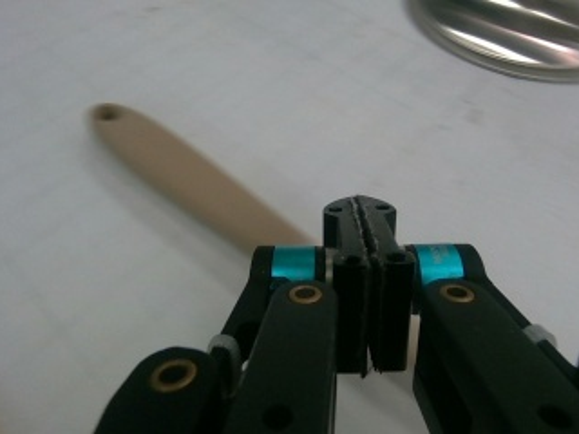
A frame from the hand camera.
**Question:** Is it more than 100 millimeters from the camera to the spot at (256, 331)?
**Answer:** no

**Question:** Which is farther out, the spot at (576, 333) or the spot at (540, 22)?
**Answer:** The spot at (540, 22) is further.

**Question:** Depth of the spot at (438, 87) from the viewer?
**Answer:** I'd estimate 195 millimeters.

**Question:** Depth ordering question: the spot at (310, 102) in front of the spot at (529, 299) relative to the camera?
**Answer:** no

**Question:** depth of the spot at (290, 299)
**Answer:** 67 millimeters or so.

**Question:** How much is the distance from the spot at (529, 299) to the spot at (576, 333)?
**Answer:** About 17 millimeters.

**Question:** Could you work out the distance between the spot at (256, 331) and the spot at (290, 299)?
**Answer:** That's roughly 11 millimeters.

